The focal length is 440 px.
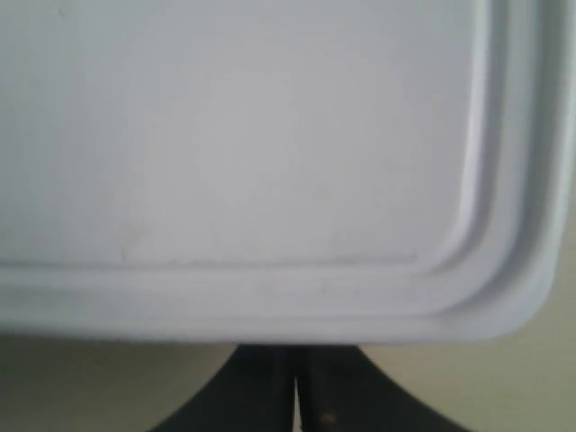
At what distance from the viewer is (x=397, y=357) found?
0.155m

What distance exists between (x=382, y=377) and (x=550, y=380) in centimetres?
10.3

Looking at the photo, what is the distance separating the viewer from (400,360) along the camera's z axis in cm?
15.5

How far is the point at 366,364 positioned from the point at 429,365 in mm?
85

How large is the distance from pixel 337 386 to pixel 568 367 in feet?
0.367

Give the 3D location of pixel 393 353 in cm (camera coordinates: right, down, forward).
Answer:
(3.7, 5.4, 15.6)

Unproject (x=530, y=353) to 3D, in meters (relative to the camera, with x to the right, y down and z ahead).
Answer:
(0.080, 0.051, 0.147)

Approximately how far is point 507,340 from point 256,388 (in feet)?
0.358

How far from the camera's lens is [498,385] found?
0.491ft

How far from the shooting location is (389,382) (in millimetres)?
74

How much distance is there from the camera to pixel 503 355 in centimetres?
14.9

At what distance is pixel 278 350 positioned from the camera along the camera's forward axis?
8.7cm

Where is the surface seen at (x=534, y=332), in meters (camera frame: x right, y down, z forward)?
(0.081, 0.044, 0.146)

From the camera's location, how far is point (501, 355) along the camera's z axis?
0.149m

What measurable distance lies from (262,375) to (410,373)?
0.096 metres

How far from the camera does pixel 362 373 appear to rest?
0.077 m

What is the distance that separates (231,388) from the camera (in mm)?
73
